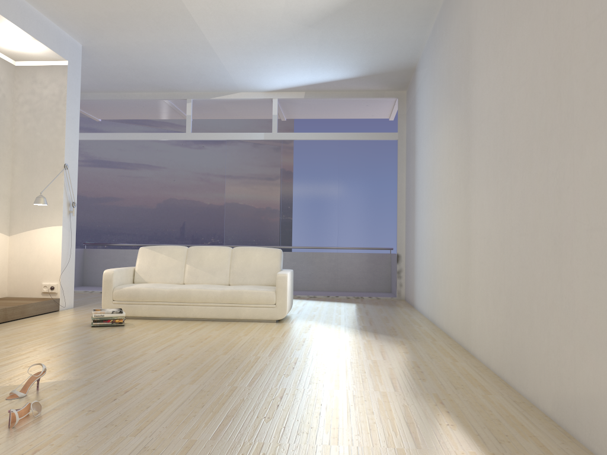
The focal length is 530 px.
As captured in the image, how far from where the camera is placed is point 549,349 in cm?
269

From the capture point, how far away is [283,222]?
30.0ft

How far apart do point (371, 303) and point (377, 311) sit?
1111mm

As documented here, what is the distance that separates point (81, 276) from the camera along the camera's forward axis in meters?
10.4

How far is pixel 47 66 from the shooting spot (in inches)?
270

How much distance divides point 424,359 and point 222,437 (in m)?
2.17

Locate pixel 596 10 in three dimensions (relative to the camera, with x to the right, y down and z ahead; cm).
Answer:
(125, -92, 224)

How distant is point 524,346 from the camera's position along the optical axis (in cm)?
307

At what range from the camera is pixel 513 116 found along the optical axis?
3.31 metres

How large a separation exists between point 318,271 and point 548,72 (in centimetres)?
659

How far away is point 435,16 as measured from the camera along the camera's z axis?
6.14 m

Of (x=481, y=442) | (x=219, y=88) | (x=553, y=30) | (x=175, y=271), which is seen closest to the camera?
(x=481, y=442)

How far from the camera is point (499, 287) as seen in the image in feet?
11.7

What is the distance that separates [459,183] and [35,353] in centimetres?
384

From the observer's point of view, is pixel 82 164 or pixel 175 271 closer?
pixel 175 271

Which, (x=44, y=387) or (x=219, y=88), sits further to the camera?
(x=219, y=88)

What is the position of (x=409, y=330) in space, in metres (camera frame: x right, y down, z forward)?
(1.12, 1.08, 5.54)

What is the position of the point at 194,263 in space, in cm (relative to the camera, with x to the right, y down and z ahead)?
(-138, 46, 662)

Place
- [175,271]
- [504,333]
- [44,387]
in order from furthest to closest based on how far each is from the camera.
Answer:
[175,271]
[504,333]
[44,387]

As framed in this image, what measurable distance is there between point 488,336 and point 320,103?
6608 millimetres

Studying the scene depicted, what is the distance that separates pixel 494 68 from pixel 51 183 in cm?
555

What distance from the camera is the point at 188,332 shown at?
5172 mm
